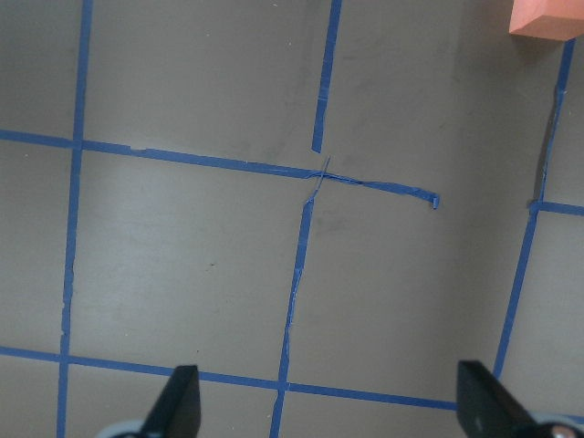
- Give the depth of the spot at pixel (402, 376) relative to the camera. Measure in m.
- Looks like 0.47m.
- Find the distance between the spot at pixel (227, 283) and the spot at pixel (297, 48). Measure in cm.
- The distance is about 25cm.
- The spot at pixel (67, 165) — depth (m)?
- About 0.44m from the camera.
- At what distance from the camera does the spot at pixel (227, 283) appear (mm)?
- 457mm from the camera.
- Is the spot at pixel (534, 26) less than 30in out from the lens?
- yep
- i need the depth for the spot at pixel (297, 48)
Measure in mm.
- 419mm, roughly.
